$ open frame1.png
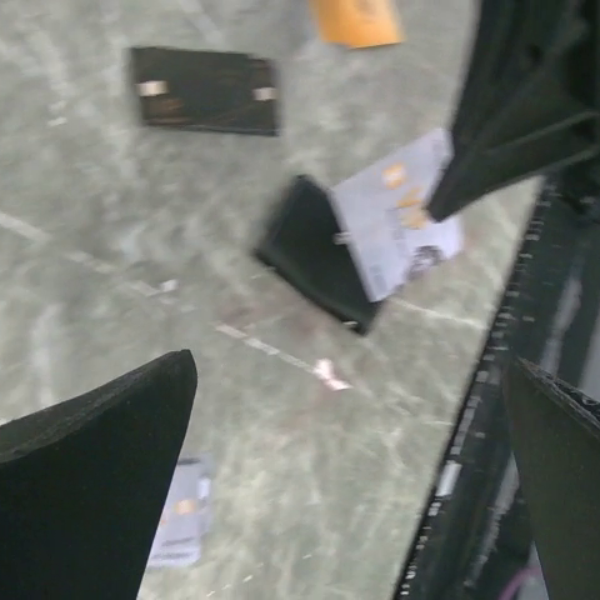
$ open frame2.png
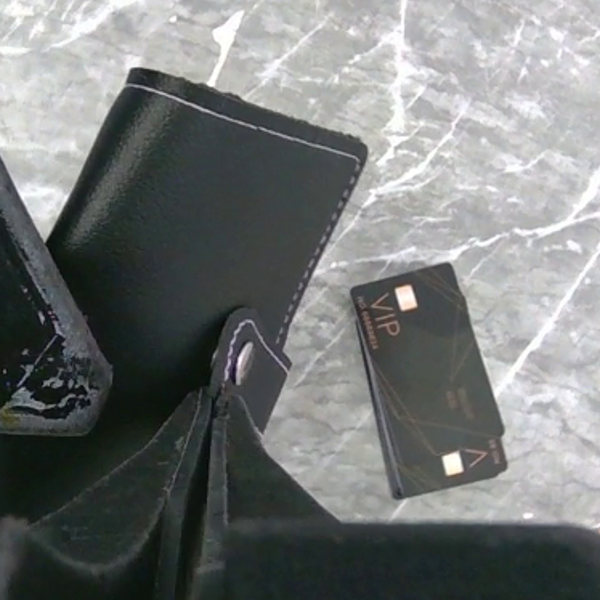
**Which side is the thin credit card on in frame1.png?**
Left

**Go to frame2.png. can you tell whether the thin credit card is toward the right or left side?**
Right

